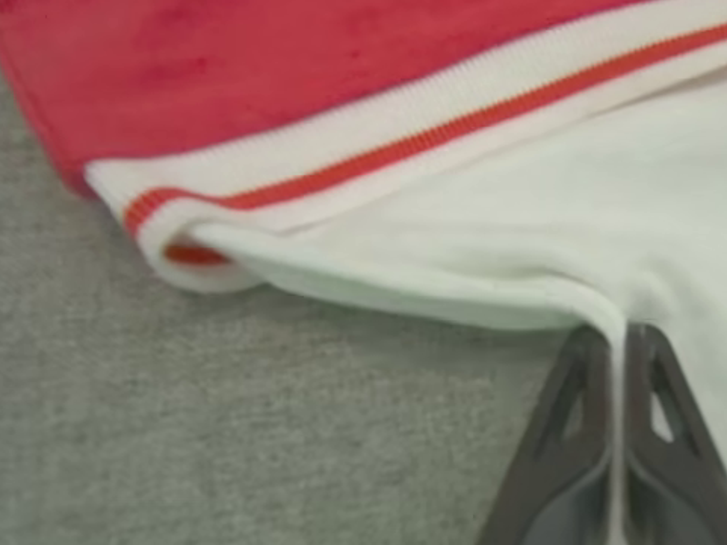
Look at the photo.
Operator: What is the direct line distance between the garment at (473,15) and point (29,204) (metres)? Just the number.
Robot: 0.078
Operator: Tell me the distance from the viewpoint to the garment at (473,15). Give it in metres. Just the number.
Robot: 0.137
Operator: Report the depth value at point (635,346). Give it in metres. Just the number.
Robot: 0.097
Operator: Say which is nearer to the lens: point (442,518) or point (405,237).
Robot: point (442,518)
